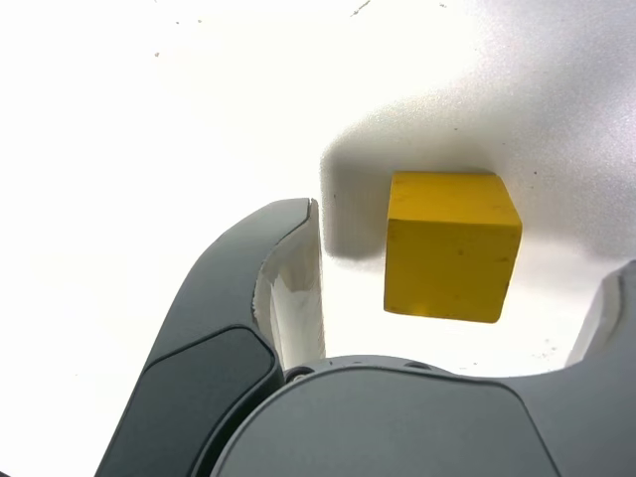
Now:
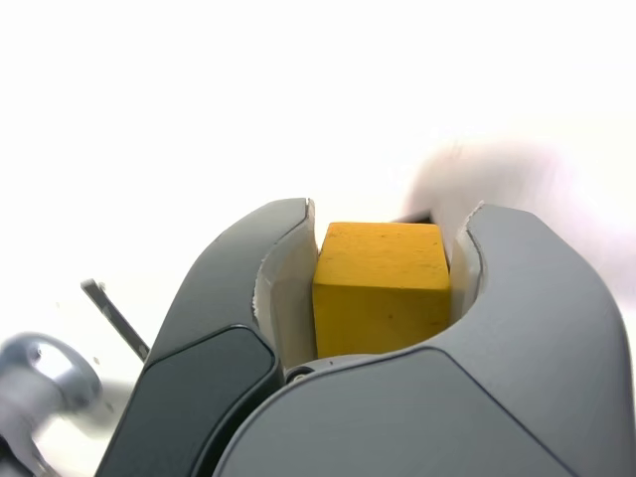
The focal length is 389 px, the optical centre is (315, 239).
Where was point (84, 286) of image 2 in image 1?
out of view
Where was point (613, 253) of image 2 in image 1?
out of view
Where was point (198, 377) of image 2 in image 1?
on the gripper
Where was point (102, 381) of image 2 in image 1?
out of view
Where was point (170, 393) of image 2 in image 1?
on the gripper
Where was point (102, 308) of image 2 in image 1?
out of view
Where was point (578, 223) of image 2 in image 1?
out of view
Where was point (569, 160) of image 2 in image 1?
out of view
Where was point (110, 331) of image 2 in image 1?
out of view
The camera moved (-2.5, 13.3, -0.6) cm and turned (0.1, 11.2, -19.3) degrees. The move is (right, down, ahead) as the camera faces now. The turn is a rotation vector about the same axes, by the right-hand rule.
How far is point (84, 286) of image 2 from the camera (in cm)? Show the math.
In image 1: out of view, so can't triangulate
Estimated depth ≈ 32.6 cm
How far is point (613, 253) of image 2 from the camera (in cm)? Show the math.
In image 1: out of view, so can't triangulate
Estimated depth ≈ 21.5 cm
